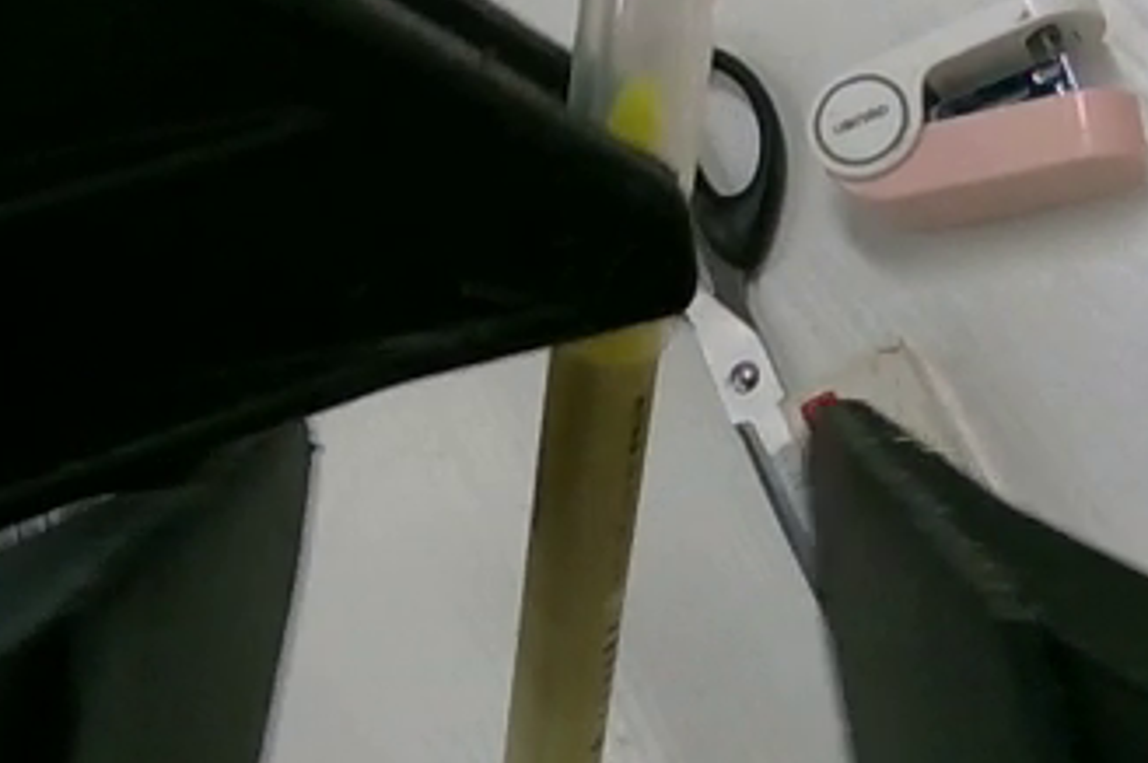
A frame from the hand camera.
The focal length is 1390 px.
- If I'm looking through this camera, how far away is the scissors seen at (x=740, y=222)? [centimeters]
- Roughly 33 centimeters
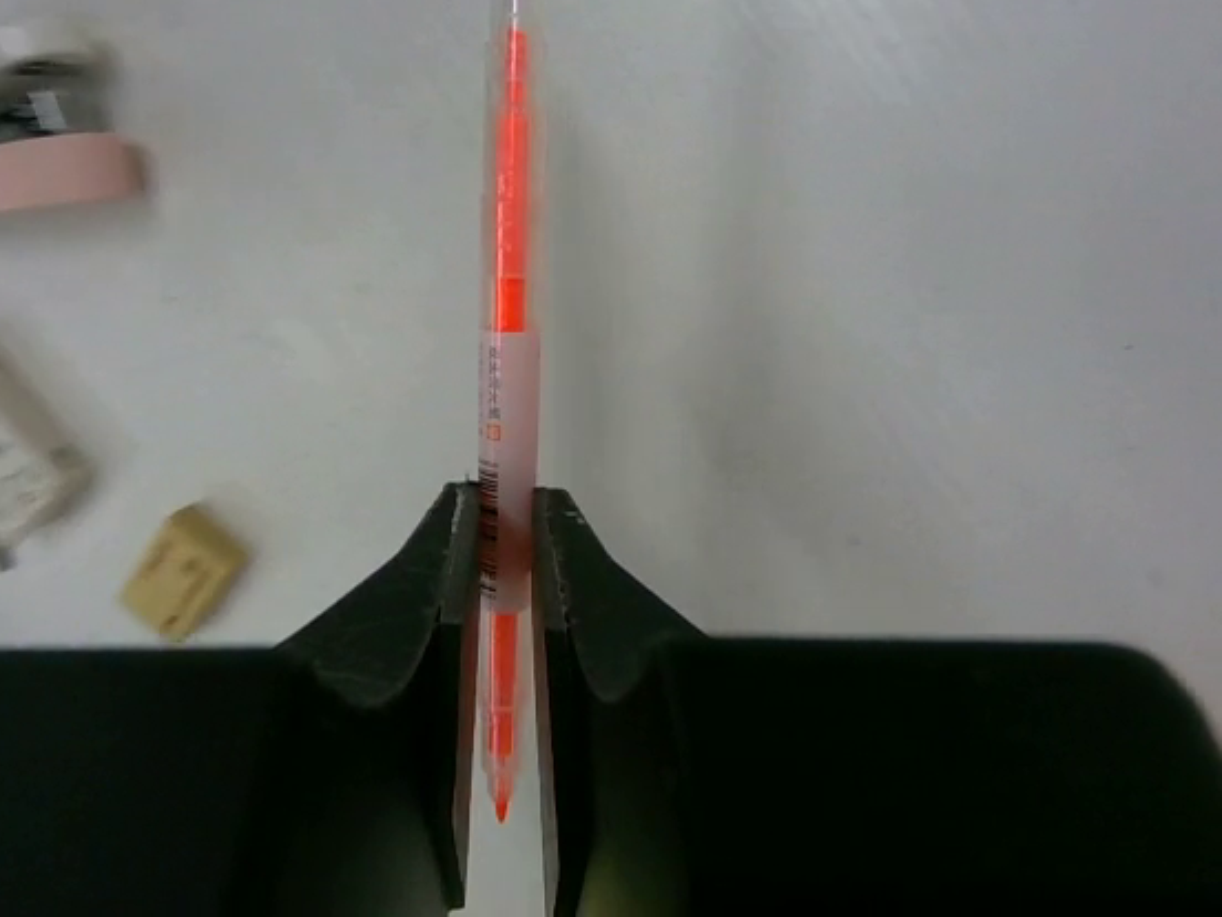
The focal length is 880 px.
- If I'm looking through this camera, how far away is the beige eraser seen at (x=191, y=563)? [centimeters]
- Roughly 23 centimeters
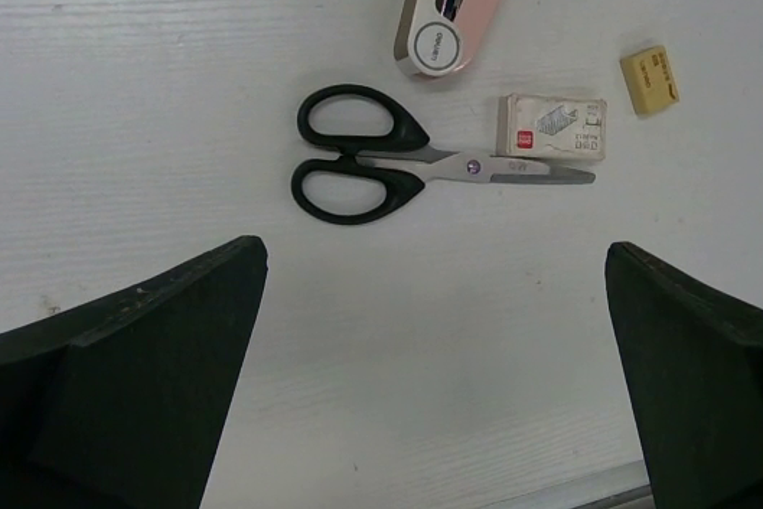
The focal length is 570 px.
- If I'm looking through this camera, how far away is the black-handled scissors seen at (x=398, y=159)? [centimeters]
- Roughly 27 centimeters
